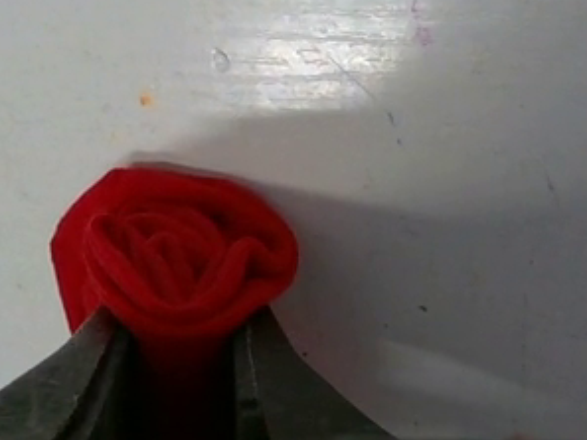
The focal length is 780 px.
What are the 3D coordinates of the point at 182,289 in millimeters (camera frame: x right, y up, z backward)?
(-20, -12, -136)

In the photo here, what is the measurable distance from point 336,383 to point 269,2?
7.8 cm

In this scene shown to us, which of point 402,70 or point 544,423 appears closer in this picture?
point 402,70

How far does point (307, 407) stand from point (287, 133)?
5.9 cm

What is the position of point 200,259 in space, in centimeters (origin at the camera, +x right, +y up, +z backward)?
(-1.7, -0.7, -14.1)

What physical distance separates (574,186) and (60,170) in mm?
109

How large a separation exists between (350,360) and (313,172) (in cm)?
4.1

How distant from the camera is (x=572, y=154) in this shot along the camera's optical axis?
0.367ft

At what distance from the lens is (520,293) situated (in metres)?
0.13

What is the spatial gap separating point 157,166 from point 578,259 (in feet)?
0.26

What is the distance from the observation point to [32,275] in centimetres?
20.0

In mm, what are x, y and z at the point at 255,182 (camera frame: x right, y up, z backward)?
(-7, 7, -144)

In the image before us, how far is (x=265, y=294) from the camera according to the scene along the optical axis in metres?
0.14

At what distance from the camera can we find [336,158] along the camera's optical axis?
5.20 inches

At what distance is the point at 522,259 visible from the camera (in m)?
0.12

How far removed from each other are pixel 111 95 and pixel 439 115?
67mm

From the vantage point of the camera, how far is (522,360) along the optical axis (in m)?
0.13

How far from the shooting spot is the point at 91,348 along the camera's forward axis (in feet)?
0.34

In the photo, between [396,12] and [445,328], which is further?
[445,328]

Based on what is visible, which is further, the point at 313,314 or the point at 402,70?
the point at 313,314

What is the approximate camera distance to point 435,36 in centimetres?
11.3
